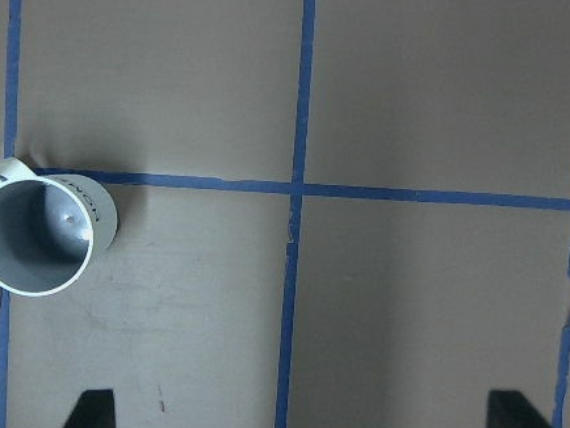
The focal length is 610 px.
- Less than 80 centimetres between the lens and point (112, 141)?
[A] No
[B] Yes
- [B] Yes
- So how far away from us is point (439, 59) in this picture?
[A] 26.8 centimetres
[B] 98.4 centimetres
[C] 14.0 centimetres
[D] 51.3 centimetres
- [D] 51.3 centimetres
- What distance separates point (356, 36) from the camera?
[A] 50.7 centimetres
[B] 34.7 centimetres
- [A] 50.7 centimetres
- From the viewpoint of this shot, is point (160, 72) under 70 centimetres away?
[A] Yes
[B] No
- [A] Yes
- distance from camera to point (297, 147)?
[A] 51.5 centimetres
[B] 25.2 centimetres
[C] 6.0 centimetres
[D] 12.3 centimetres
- [A] 51.5 centimetres
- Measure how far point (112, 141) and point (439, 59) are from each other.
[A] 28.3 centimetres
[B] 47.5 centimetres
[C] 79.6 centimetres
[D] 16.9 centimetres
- [A] 28.3 centimetres
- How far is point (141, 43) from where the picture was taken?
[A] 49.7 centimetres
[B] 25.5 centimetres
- [A] 49.7 centimetres
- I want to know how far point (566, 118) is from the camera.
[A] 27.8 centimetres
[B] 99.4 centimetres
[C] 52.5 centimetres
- [C] 52.5 centimetres
